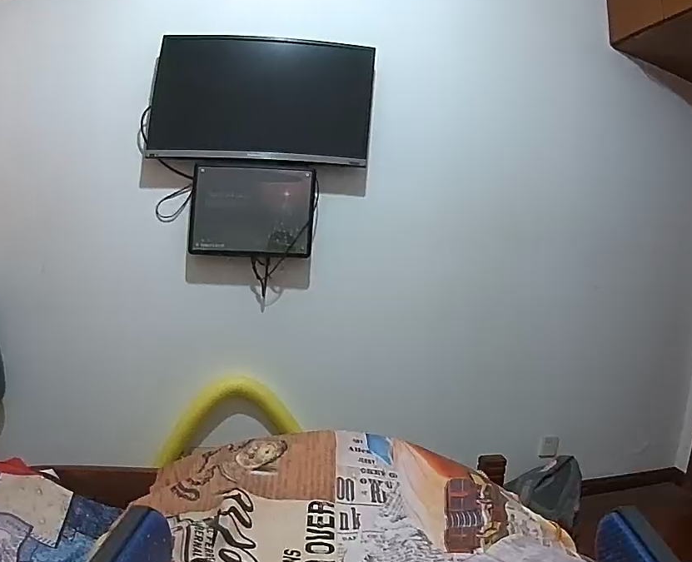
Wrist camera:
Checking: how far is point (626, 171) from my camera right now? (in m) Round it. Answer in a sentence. The camera sees point (626, 171) at a depth of 1.9 m.
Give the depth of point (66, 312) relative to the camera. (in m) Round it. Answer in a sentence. The estimated depth of point (66, 312) from the camera is 1.6 m.
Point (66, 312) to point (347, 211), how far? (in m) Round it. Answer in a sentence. distance from point (66, 312) to point (347, 211) is roughly 1.0 m
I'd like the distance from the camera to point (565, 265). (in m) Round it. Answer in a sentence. From the viewpoint of this photo, point (565, 265) is 1.9 m away.
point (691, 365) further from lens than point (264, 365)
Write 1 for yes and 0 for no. 1
